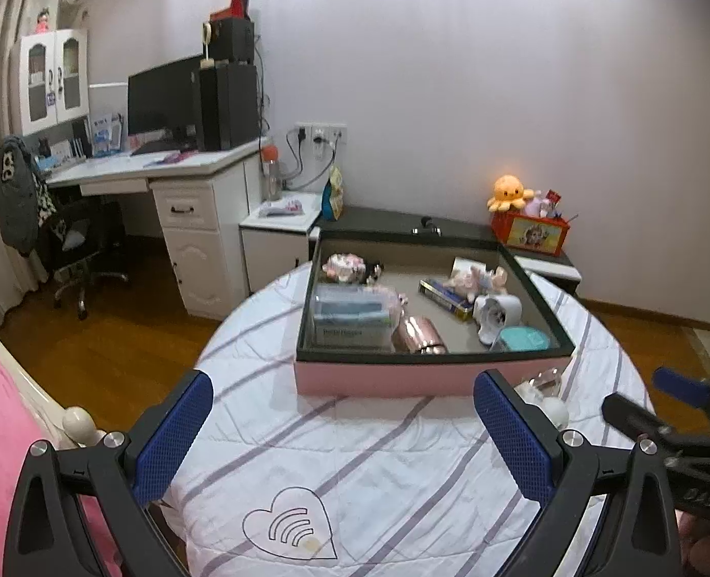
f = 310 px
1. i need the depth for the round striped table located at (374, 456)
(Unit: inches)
9.1 inches
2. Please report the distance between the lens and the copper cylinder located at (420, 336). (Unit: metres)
0.289 metres
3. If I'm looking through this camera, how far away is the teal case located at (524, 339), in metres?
0.297 metres
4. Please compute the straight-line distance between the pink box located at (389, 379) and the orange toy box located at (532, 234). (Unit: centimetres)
122.2 centimetres
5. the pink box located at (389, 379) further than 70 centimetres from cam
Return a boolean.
false
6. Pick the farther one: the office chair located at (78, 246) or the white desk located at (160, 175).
the office chair
